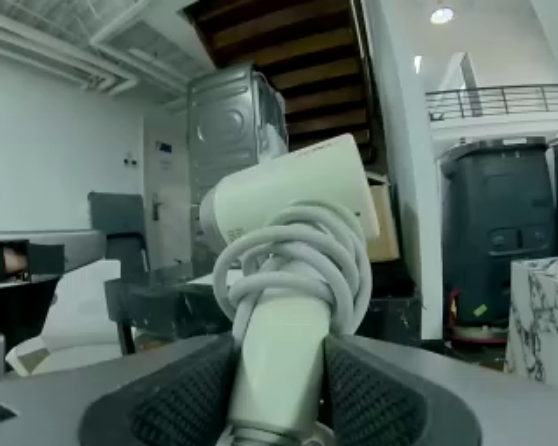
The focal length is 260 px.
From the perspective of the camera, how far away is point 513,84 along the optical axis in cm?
398.1

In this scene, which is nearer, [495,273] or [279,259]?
[279,259]

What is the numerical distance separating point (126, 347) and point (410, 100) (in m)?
1.591

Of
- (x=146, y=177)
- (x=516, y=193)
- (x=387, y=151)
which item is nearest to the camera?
(x=516, y=193)

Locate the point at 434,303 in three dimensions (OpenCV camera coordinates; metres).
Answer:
(0.721, 0.382, 1.105)

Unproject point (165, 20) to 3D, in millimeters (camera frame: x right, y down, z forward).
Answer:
(-900, -1578, 1652)

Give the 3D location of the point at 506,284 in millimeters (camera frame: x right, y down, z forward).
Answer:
(1094, 310, 1031)

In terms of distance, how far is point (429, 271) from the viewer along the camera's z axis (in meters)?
1.110

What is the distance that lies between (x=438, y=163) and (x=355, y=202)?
1.505 metres

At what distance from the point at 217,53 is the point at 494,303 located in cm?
265.2

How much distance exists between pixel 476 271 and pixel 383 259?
22.69 inches

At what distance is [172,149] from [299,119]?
5.947 feet

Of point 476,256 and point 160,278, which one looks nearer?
point 160,278

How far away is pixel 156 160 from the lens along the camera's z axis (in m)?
3.105

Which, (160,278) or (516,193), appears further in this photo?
(516,193)

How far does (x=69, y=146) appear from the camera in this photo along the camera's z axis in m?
2.047

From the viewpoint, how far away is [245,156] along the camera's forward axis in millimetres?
1470

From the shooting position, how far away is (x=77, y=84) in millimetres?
2076

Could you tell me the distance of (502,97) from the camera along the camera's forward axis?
4083mm

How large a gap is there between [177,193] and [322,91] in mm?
2252

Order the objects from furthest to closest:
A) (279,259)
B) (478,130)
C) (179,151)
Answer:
(478,130), (179,151), (279,259)

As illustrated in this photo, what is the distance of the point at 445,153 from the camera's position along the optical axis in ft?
4.098

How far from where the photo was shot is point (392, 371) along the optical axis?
0.239 ft
